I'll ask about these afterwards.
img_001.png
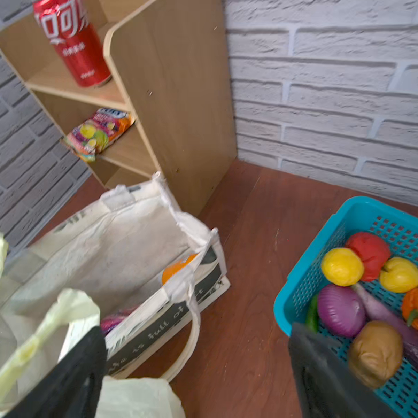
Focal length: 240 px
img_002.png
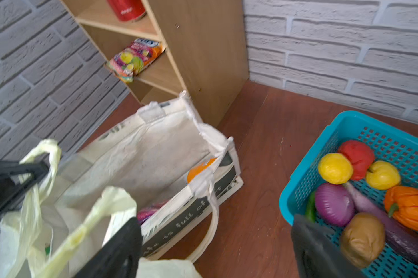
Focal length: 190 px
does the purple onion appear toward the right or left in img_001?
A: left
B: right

B

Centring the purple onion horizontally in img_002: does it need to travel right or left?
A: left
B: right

A

